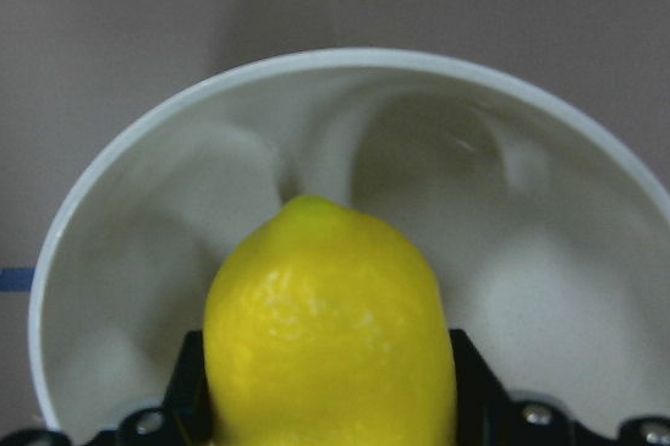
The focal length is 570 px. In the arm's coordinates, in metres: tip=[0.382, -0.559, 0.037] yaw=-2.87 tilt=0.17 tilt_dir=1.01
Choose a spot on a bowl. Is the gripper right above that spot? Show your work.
Bowl: at (539, 221)
Going straight down, the gripper lands at: (324, 358)
Error right in the image ≈ 0.066 m
Error up in the image ≈ 0.031 m
Image right, in the arm's axes = (cos(yaw), sin(yaw)) = (cos(-2.87), sin(-2.87)) = (-0.963, -0.268)
Image up, in the arm's axes = (-sin(yaw), cos(yaw)) = (0.268, -0.963)
Move = error right × image right + error up × image up = 0.066 × (-0.963, -0.268) + 0.031 × (0.268, -0.963) = (-0.055, -0.048) m
Goal = tip + move = (0.382, -0.559) + (-0.055, -0.048) = (0.327, -0.607) m
Length of the move = √((-0.055)² + (-0.048)²) = 0.073 m
Lined up (within 0.02 m)? 0.073 ≥ 0.02, so no
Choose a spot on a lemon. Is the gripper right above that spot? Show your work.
Lemon: at (327, 346)
Going straight down, the gripper lands at: (324, 358)
Error right in the image ≈ 0.003 m
Error up in the image ≈ 0.021 m
Image right, in the arm's axes = (cos(yaw), sin(yaw)) = (cos(-2.87), sin(-2.87)) = (-0.963, -0.268)
Image up, in the arm's axes = (-sin(yaw), cos(yaw)) = (0.268, -0.963)
Move = error right × image right + error up × image up = 0.003 × (-0.963, -0.268) + 0.021 × (0.268, -0.963) = (0.003, -0.021) m
Goal = tip + move = (0.382, -0.559) + (0.003, -0.021) = (0.385, -0.580) m
Length of the move = √(0.003² + (-0.021)²) = 0.021 m
Lined up (within 0.02 m)? 0.021 ≥ 0.02, so no
